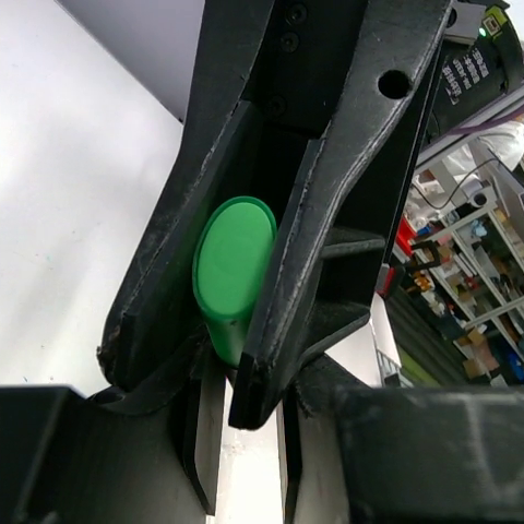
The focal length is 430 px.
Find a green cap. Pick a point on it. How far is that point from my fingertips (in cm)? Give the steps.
Where the fingertips would meet: at (249, 314), depth: about 14.9 cm
Green cap: at (233, 263), depth: about 8.9 cm
Forward = object depth - fingertip depth = 8.9 - 14.9 = -6.0 cm
Right of the fingertips: about -0.1 cm
Down from the fingertips: about -1.7 cm
Distance = sqrt(forward^2 + right^2 + down^2) = sqrt((-6.0)^2 + (-0.1)^2 + (-1.7)^2) = 6.2 cm
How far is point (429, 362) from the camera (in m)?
4.156
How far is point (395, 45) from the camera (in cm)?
10.2
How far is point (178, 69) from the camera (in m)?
0.698
